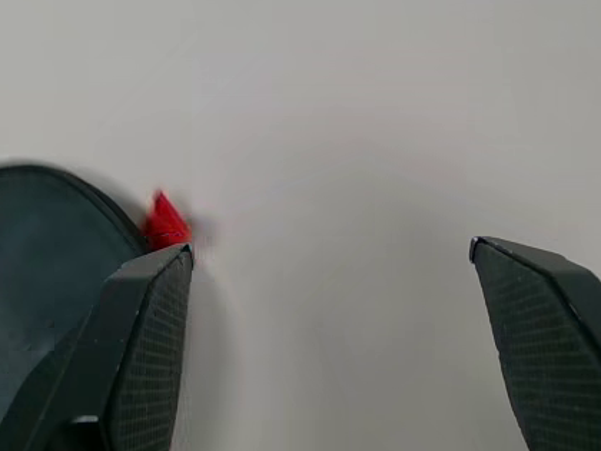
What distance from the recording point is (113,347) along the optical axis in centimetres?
6.7

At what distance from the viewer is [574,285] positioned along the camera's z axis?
0.077 metres

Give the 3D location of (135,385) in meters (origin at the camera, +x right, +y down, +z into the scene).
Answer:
(-0.020, 0.019, 0.067)

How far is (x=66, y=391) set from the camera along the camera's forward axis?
6.2 centimetres

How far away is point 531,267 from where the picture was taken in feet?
0.275

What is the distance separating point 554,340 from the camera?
7.6cm

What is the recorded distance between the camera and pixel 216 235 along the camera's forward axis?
232 mm

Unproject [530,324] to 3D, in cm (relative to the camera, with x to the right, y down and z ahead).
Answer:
(3.3, 1.4, 8.3)

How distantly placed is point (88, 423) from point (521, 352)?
0.062 meters

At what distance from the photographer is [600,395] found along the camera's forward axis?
6.6 centimetres

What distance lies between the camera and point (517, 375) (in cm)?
8.8

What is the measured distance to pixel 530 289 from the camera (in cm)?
8.3

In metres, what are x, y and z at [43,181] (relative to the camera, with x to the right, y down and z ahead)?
(-0.116, -0.020, 0.249)
